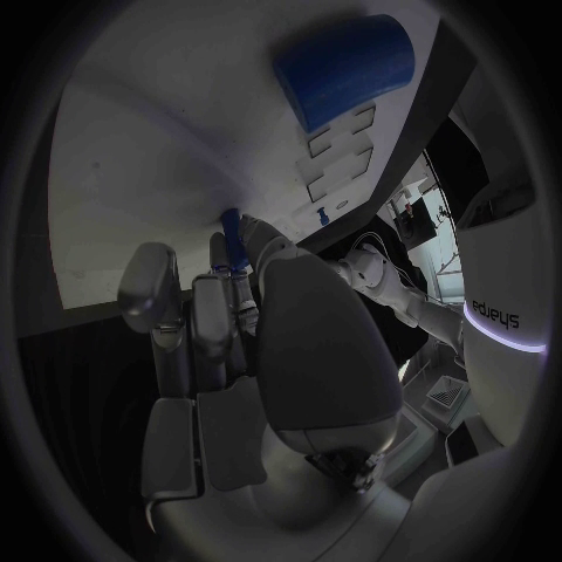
(1) Can you see whether point x=398, y=237 or the peg seen at x=233, y=232 is farther from the camera?
Solution: point x=398, y=237
(2) Give the depth of point x=403, y=218 relative to the camera. (in mm)
Solution: 1379
(3) If I'm looking through this camera, how far away is point x=301, y=145 in mm?
Solution: 101
(4) What is the distance between the camera and point x=199, y=256 in mm?
Solution: 164
